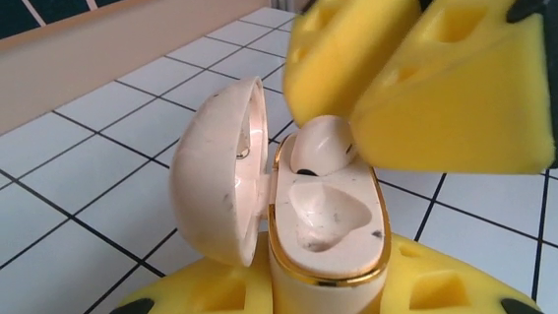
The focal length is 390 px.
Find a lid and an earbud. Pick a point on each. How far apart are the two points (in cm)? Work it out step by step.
Lid: at (219, 182), depth ≈ 6.8 cm
Earbud: at (325, 148), depth ≈ 8.5 cm
Gap across the image ≈ 1.9 cm
Depth gap = 8.5 − 6.8 = 1.7 cm
Distance = √(gap across the image² + depth gap²) = √(1.9² + 1.7²) = 2.5 cm
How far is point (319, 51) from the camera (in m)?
0.104
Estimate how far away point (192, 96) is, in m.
0.564
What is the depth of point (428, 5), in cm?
12.3
